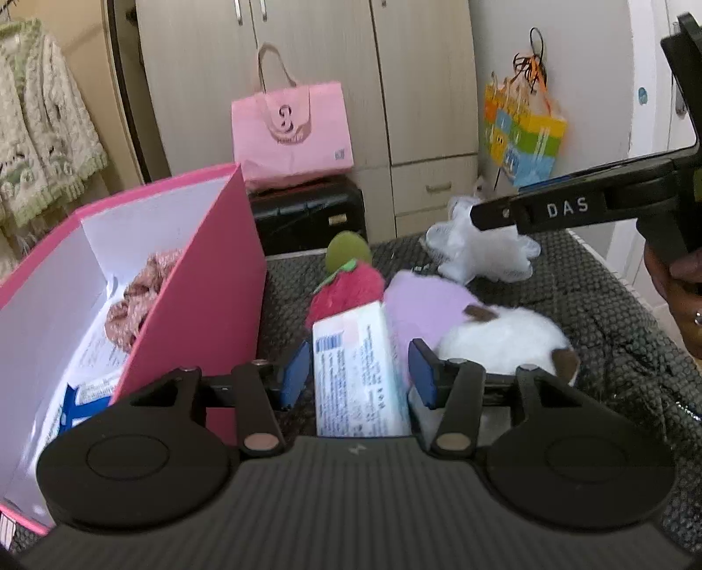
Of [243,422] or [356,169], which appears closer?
[243,422]

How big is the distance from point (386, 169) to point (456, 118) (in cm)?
30.9

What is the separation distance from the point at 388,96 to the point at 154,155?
2.882ft

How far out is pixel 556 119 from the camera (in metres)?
0.590

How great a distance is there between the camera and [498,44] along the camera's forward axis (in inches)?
29.93

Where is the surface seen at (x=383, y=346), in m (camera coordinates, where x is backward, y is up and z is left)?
(-0.162, -0.038, -0.014)

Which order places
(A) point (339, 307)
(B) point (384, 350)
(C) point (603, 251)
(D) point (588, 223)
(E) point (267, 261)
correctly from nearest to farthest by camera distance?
(D) point (588, 223), (B) point (384, 350), (A) point (339, 307), (E) point (267, 261), (C) point (603, 251)

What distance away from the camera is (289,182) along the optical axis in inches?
33.56

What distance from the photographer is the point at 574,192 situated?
0.113 m

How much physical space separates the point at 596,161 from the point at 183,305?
771 millimetres

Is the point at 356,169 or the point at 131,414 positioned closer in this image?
the point at 131,414

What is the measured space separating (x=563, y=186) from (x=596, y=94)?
2.107 feet

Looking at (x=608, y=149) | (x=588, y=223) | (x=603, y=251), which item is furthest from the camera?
(x=603, y=251)

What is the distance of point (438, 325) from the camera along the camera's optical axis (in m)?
0.181

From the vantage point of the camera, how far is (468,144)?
3.469 ft

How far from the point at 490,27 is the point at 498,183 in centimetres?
54.5

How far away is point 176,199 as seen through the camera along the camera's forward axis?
10.54 inches

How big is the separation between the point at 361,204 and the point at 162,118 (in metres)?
0.665

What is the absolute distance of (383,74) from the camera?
0.870m

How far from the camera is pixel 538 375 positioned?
88 mm

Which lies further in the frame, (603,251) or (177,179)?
(603,251)

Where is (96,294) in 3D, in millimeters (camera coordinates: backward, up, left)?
(-278, -26, 284)

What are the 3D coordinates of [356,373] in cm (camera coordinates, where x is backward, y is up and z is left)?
(-15.7, -5.0, -0.1)
